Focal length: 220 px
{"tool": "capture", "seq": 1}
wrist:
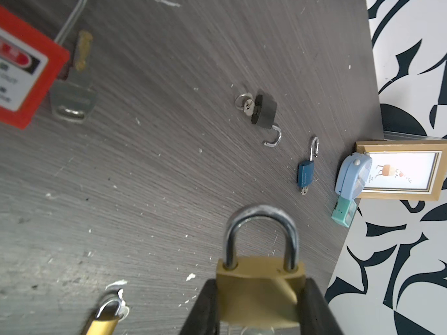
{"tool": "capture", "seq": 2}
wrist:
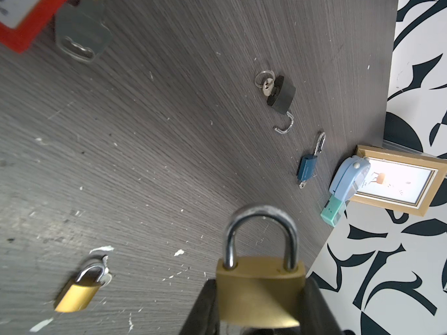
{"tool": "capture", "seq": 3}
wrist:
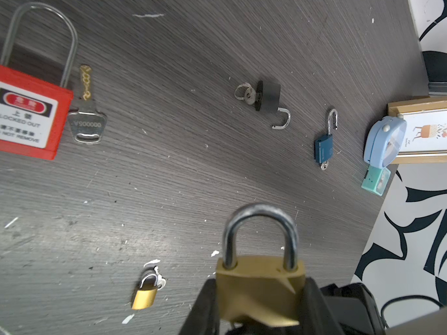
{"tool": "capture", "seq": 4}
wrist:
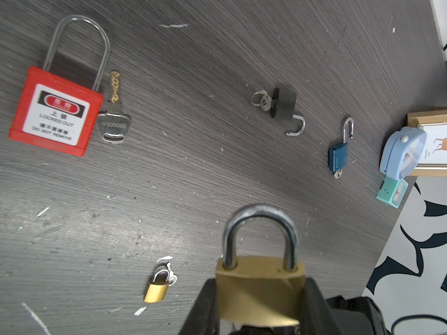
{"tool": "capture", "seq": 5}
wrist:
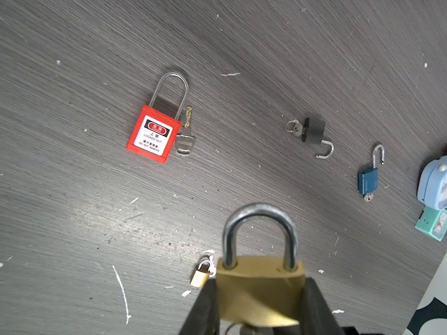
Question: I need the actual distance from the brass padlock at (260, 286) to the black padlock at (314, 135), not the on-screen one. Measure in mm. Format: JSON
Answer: {"answer_mm": 254}

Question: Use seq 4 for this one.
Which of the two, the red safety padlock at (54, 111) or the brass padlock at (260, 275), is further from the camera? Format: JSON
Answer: {"answer": "red safety padlock"}

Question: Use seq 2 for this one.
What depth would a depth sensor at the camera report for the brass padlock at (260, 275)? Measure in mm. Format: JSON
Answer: {"answer_mm": 83}

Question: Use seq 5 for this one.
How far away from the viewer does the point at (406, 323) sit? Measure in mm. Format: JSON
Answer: {"answer_mm": 485}

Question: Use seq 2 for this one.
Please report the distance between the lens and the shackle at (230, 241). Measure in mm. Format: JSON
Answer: {"answer_mm": 85}

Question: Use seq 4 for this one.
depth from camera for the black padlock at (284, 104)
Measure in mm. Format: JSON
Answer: {"answer_mm": 252}

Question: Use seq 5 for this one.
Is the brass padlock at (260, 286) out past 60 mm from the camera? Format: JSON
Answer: {"answer": true}

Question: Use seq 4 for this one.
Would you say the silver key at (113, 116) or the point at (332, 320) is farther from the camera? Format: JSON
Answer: {"answer": "silver key at (113, 116)"}

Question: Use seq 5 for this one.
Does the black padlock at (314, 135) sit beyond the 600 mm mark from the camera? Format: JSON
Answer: {"answer": false}

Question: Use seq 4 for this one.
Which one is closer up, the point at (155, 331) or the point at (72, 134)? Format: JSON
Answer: {"answer": "point at (72, 134)"}

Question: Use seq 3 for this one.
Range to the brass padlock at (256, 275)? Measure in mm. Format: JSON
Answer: {"answer_mm": 82}

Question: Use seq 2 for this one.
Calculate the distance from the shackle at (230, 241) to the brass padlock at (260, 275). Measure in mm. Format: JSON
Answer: {"answer_mm": 17}

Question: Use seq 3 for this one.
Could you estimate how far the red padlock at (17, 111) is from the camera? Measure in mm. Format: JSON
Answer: {"answer_mm": 151}

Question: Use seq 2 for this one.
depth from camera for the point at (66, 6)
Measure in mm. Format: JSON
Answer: {"answer_mm": 122}

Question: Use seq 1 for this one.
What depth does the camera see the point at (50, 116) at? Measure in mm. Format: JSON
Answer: {"answer_mm": 152}

